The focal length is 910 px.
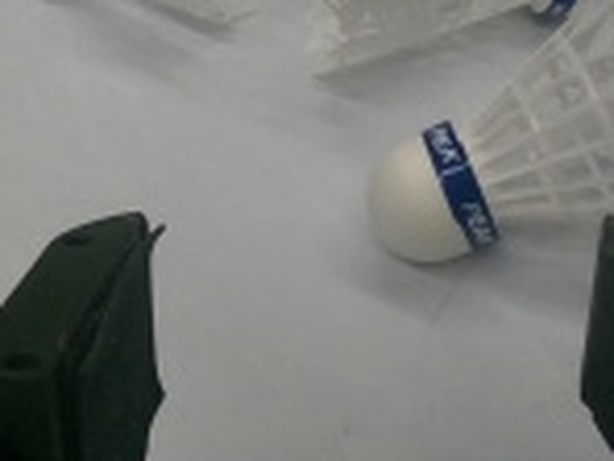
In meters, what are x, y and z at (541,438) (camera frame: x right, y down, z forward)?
(0.041, 0.037, 0.158)

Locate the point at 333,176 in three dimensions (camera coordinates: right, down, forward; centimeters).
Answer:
(0.6, -1.2, 20.8)

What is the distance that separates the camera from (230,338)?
18.2 centimetres

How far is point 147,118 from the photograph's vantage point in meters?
0.231

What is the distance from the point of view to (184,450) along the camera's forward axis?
0.166 m

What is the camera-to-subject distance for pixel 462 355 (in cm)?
17.2

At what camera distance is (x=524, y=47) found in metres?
0.228

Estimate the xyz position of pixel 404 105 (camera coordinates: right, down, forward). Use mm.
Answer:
(24, -30, 220)

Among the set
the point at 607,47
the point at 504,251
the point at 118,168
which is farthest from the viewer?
the point at 118,168

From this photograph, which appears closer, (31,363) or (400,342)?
(31,363)

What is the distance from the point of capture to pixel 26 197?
0.715 feet

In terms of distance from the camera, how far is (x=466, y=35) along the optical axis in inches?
9.25

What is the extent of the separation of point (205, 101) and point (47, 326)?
0.161 meters

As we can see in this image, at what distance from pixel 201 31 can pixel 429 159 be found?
0.344ft

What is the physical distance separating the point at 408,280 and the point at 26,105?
0.392 ft

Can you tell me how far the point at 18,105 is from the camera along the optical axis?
242mm

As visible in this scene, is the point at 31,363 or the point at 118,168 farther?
the point at 118,168

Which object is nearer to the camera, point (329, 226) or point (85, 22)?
point (329, 226)

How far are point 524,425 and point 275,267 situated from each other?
6.2 centimetres

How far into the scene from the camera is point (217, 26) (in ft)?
0.829

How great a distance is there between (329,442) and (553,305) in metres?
0.052

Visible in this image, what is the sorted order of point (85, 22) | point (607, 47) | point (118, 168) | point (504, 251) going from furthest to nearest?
point (85, 22) → point (118, 168) → point (504, 251) → point (607, 47)
